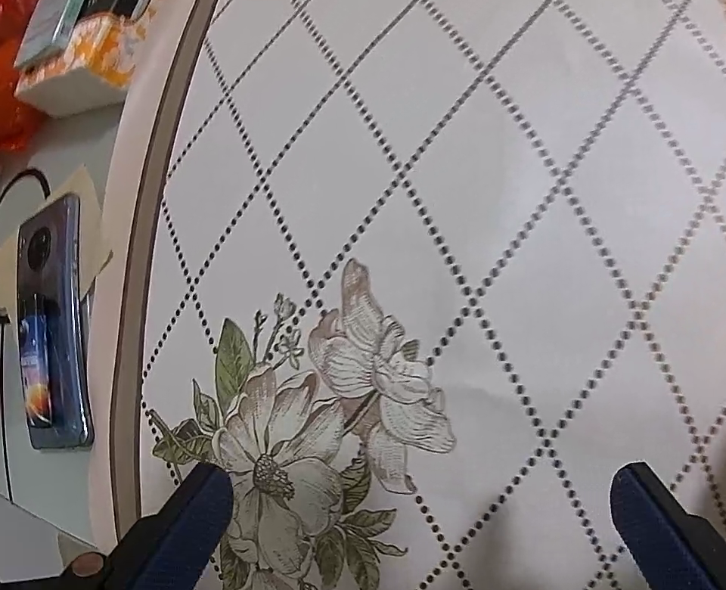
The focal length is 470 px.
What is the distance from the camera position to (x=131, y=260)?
0.237 meters

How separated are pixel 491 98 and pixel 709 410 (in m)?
0.164

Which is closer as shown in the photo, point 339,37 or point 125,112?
point 339,37

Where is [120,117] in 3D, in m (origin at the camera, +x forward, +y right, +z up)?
(0.262, -0.163, 0.118)

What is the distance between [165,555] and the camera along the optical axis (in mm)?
74

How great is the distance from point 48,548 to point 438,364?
60.8 cm

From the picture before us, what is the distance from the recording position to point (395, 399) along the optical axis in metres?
0.184

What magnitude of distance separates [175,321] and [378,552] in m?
0.147

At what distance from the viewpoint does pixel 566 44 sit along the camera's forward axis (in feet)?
0.594

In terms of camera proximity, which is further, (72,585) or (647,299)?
(647,299)

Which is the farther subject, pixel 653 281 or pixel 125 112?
pixel 125 112

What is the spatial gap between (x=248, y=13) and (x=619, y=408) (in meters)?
0.286

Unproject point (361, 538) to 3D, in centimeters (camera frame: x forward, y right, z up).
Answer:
(18.1, -0.3, -10.4)

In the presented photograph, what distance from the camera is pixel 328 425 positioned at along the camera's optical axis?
0.630 feet

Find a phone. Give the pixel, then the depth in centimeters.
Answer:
(54, 331), 24.3 centimeters

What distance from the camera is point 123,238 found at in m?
0.240

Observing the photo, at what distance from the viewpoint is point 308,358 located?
19.6 centimetres

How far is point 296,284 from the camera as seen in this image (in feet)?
0.669
